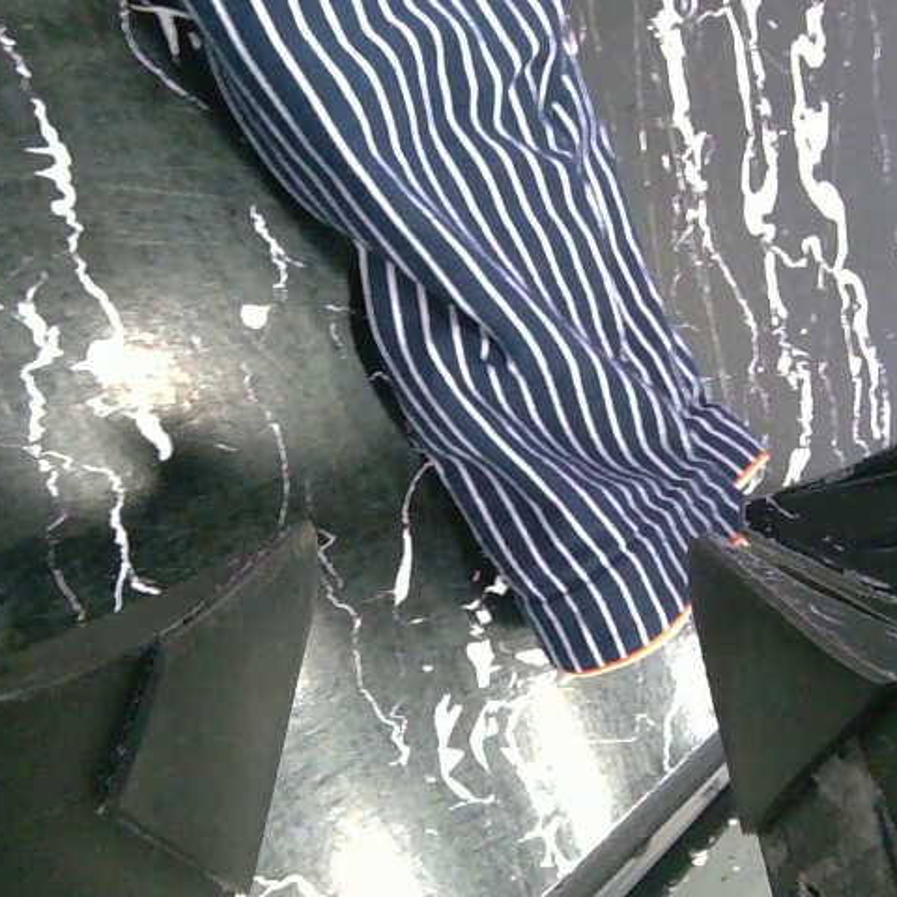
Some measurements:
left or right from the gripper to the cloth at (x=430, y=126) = Left
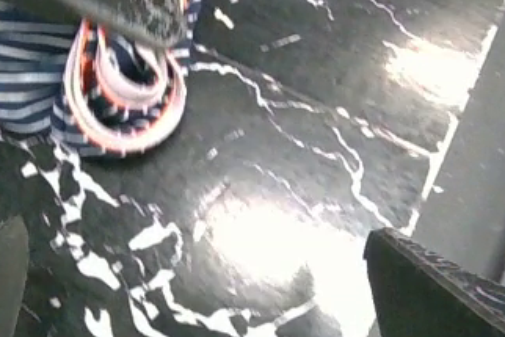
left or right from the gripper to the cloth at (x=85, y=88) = Left
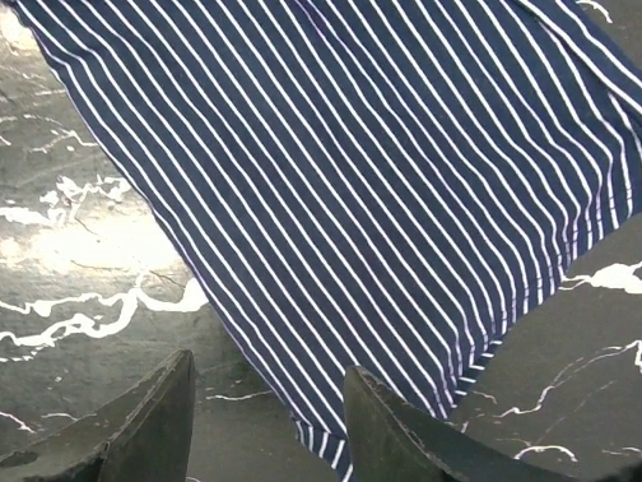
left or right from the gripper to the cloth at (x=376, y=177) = Right
